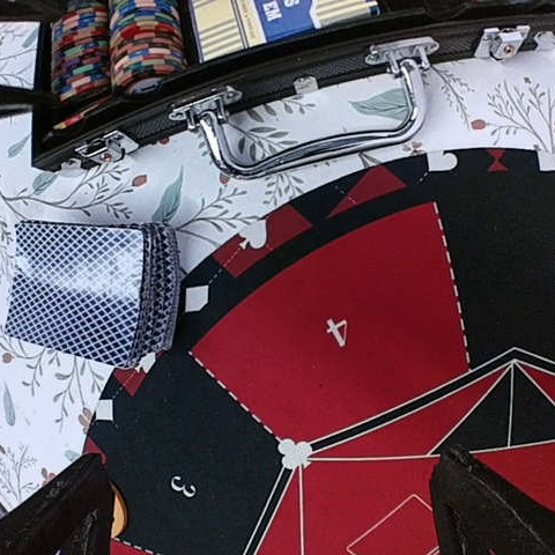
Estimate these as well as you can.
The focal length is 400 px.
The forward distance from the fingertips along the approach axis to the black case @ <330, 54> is 4.6in.
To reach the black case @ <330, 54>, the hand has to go right.
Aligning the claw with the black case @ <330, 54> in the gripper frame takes 1.1in right and 4.3in up.
